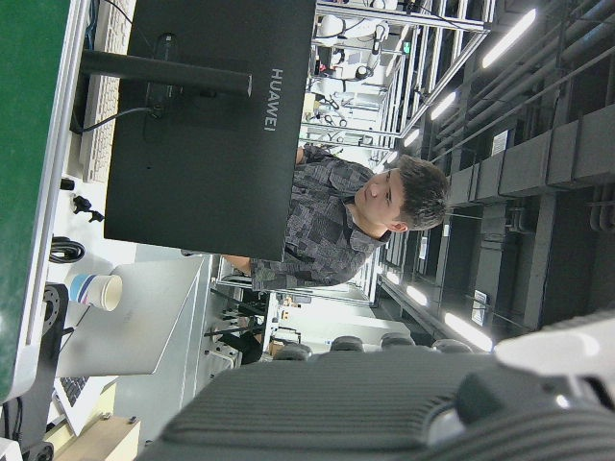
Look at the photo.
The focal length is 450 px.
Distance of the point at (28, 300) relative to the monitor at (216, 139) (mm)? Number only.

488

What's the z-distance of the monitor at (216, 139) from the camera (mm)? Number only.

756

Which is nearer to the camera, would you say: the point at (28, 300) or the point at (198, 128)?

point at (28, 300)

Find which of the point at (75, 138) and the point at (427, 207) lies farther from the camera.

point at (427, 207)

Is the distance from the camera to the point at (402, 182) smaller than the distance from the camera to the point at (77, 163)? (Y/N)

N

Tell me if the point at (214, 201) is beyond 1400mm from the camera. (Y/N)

N

